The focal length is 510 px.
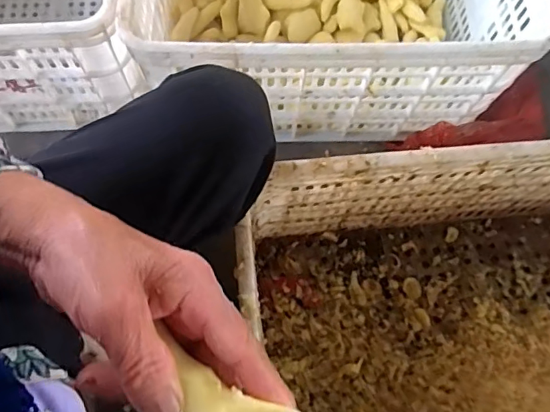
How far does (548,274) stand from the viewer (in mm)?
774

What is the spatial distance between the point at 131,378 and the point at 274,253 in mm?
554

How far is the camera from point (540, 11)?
23.73 inches

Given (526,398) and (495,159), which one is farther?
(526,398)

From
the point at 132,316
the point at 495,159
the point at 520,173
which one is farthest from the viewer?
the point at 520,173

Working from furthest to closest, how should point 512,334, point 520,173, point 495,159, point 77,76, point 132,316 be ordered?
point 512,334 → point 77,76 → point 520,173 → point 495,159 → point 132,316

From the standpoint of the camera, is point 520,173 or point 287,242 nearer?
point 520,173

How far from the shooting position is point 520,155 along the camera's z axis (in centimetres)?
53.4

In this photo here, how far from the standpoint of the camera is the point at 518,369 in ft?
2.30

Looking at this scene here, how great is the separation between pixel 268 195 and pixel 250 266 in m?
0.11

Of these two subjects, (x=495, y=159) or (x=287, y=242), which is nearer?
(x=495, y=159)

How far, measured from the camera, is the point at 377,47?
554 millimetres

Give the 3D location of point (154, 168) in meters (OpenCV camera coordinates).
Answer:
(-0.086, -0.027, 0.355)

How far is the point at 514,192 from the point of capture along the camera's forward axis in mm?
680

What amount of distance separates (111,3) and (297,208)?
33.3cm

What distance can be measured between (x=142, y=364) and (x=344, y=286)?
0.56 m

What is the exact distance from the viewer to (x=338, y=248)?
76.7 cm

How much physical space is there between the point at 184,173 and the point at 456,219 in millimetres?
539

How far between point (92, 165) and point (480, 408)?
0.57m

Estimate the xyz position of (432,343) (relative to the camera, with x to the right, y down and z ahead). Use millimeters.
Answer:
(217, 187, 737)

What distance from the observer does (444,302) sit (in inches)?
29.67

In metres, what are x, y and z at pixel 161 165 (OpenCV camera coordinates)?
(-0.081, -0.030, 0.356)

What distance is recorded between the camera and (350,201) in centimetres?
64.7
